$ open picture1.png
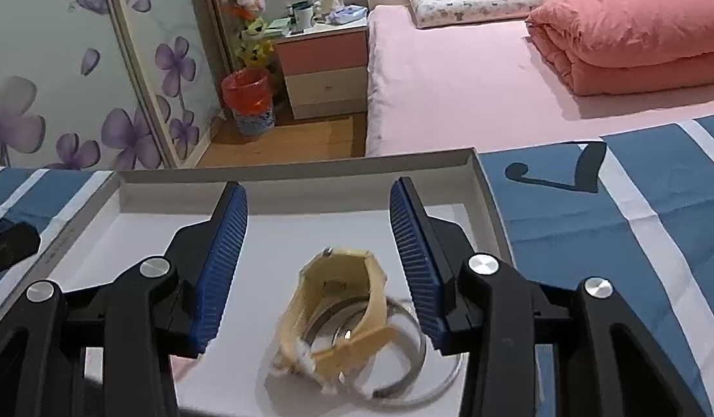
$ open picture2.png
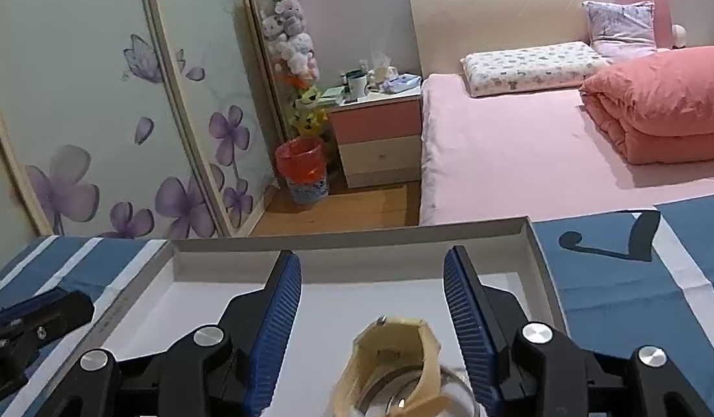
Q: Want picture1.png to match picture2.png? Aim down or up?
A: Up
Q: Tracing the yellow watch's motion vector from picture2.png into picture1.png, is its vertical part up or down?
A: Up
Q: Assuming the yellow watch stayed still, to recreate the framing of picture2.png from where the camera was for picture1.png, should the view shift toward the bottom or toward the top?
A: Toward the top
